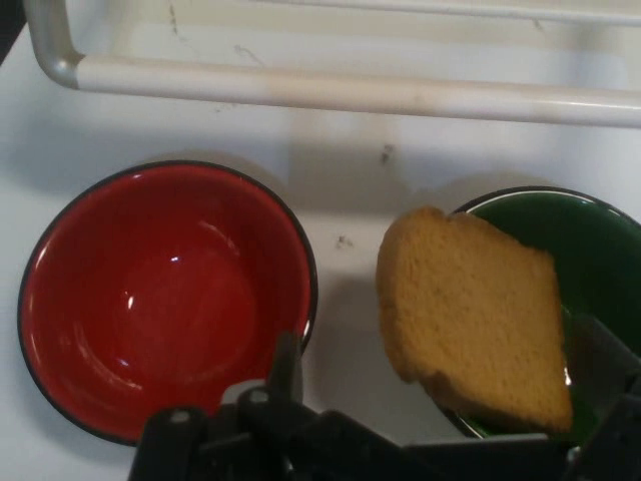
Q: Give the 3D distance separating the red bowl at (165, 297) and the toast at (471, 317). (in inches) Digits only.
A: 7.3
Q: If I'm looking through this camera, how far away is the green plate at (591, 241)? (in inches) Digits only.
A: 13.6
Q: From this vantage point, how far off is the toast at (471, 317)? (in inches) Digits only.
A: 11.6
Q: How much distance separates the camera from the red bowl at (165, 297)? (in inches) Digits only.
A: 14.7
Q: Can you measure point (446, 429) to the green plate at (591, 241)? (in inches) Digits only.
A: 5.4
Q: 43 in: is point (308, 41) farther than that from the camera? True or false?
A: False
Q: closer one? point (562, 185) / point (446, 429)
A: point (446, 429)
